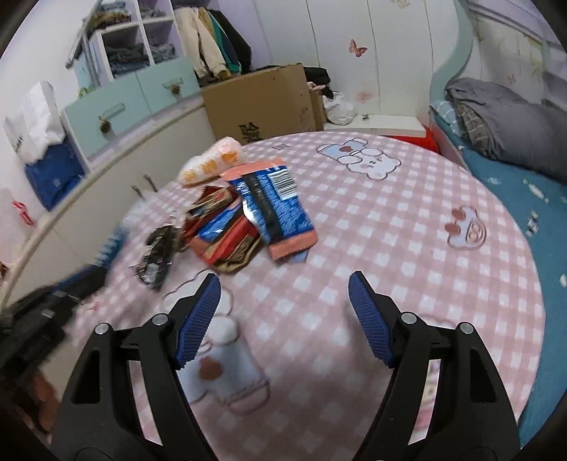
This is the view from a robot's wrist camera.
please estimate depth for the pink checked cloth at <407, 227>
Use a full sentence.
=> The pink checked cloth at <407, 227> sits 18.0 centimetres from the camera.
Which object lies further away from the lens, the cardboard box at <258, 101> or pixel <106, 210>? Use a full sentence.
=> From the camera's viewpoint, the farther of the cardboard box at <258, 101> and pixel <106, 210> is the cardboard box at <258, 101>.
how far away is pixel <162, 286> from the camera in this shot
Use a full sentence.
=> The range from the camera to pixel <162, 286> is 19.0 centimetres.
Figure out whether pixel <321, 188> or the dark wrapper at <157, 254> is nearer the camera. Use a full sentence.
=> Out of the dark wrapper at <157, 254> and pixel <321, 188>, closest to the camera is the dark wrapper at <157, 254>.
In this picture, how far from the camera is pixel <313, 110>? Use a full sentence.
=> The distance from the camera to pixel <313, 110> is 115.8 centimetres.
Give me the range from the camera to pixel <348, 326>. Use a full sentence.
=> Relative to the camera, pixel <348, 326> sits at a depth of 13.0 centimetres.
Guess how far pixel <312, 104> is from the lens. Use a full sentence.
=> The distance from the camera to pixel <312, 104> comes out to 113.3 centimetres.
